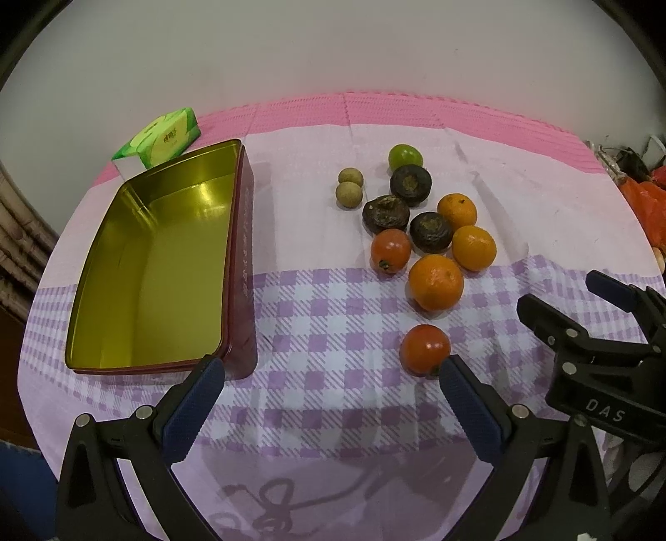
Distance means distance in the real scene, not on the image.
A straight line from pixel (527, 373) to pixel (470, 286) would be 86 millimeters long.
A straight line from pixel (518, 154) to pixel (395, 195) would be 279 millimeters long.
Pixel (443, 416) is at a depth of 139 millimeters.
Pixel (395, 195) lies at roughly 208 millimeters from the camera.
